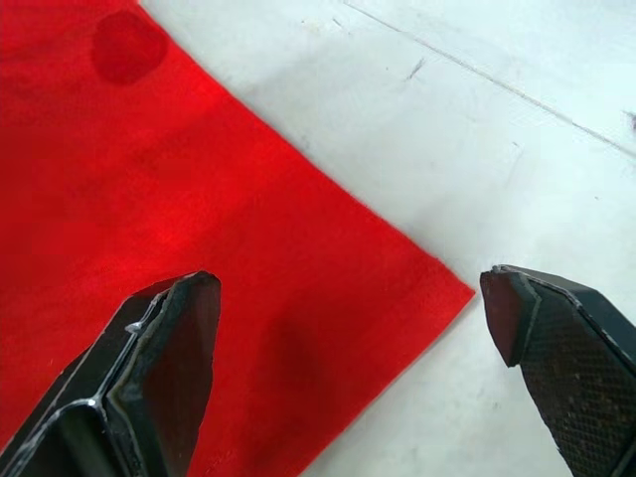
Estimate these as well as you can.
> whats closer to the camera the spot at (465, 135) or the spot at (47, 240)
the spot at (47, 240)
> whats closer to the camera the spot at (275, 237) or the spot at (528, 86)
the spot at (275, 237)
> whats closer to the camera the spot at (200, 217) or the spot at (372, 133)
the spot at (200, 217)
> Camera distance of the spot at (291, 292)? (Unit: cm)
about 12.6 cm
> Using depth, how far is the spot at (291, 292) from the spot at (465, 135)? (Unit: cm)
about 10.5 cm
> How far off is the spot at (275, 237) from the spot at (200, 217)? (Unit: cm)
about 3.0 cm
